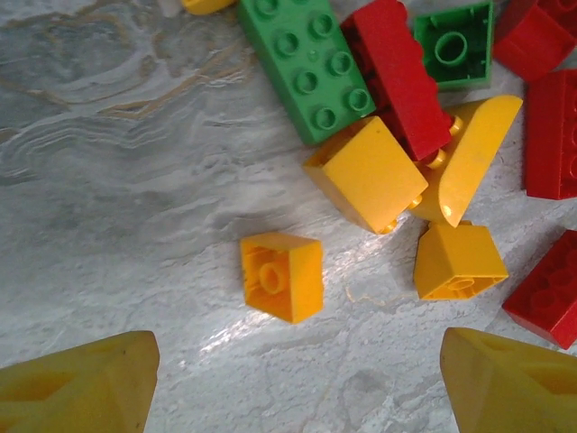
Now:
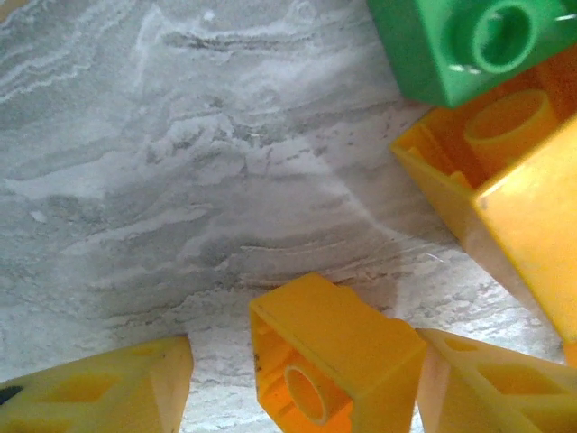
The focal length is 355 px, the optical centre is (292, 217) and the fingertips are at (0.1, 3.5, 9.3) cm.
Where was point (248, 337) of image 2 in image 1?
[237, 273]
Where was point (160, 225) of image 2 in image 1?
[195, 206]
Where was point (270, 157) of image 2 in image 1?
[248, 172]
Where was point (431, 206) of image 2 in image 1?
[325, 195]
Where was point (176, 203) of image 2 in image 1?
[204, 195]
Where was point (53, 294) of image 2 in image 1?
[136, 246]
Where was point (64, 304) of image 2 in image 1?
[141, 252]
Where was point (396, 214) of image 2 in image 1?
[309, 200]
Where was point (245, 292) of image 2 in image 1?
[236, 244]
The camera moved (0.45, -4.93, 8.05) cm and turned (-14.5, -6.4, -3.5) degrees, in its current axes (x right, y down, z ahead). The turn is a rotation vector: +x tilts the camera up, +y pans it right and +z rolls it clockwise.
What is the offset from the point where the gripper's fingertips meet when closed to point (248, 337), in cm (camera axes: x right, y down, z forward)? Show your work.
Match in image 1: (237, 273)
Lens distortion: small
With the camera's turn undone = (237, 273) rotated by (14.5, 6.4, 3.5) degrees = (277, 180)
Parallax in y = 180 - 337 = -157 px
Pixels from centre = 180 - 217 = -37 px
Depth = (focal length × move down - pixels from centre × move ahead) / parallax = (355 × (-4.93) - (-37) × 8.05) / (-157) = (-1750.15 - (-297.85)) / (-157) = -1452.3 / (-157) = 9.3 cm
Right of the camera = (x - centre x) × depth / focal length = (248 - 292) × 9.3 / 355 = -1.2 cm
Down from the camera = (y - centre y) × depth / focal length = (337 - 217) × 9.3 / 355 = 3.1 cm
From the fingertips = (right, down, depth) - fingertips = (-1.2, 3.1, 9.3) - (0.1, 3.5, 9.3) = (-1.3, -0.4, 0.0) cm
Is that point where the fingertips would close? yes
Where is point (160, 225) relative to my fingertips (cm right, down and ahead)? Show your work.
Match in image 1: (195, 206)
Lens distortion: small
With the camera's turn undone = (195, 206) rotated by (14.5, 6.4, 3.5) degrees = (237, 110)
Parallax in y = 110 - 225 = -115 px
Pixels from centre = 110 - 217 = -107 px
Depth = (focal length × move down - pixels from centre × move ahead) / parallax = (355 × (-4.93) - (-107) × 8.05) / (-115) = (-1750.15 - (-861.35)) / (-115) = -888.8 / (-115) = 7.7 cm
Right of the camera = (x - centre x) × depth / focal length = (160 - 292) × 7.7 / 355 = -2.9 cm
Down from the camera = (y - centre y) × depth / focal length = (225 - 217) × 7.7 / 355 = 0.2 cm
From the fingertips = (right, down, depth) - fingertips = (-2.9, 0.2, 7.7) - (0.1, 3.5, 9.3) = (-3.0, -3.3, -1.6) cm
Is that point where the fingertips would close? no
